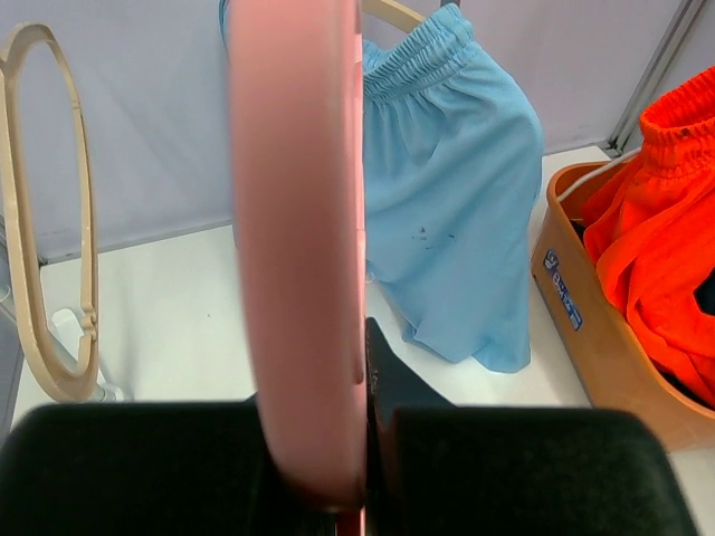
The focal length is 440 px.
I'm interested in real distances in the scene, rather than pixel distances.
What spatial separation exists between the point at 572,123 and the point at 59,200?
3.156 ft

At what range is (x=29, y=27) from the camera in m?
0.371

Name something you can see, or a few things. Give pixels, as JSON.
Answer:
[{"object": "hanger", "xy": [297, 223]}]

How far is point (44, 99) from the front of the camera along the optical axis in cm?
56.4

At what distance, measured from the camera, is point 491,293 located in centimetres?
46.0

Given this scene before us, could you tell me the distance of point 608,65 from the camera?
80.7 cm

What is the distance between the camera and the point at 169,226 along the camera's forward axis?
78.0cm

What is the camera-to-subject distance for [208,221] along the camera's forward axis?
2.608 ft

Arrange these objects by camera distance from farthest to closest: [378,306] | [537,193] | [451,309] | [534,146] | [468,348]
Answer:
[378,306] > [468,348] > [451,309] > [537,193] > [534,146]

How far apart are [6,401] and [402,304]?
0.557 m

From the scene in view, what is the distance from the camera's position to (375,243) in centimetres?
54.8

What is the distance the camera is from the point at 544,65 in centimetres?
76.4

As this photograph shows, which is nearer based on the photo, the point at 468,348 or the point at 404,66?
the point at 404,66

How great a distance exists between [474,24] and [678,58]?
434 mm

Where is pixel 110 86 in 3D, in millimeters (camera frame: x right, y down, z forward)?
(-333, -248, 576)

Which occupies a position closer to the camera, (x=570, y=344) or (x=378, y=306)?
(x=570, y=344)

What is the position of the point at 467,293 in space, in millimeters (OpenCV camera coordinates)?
(119, 23, 480)

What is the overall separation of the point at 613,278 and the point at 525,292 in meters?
0.095
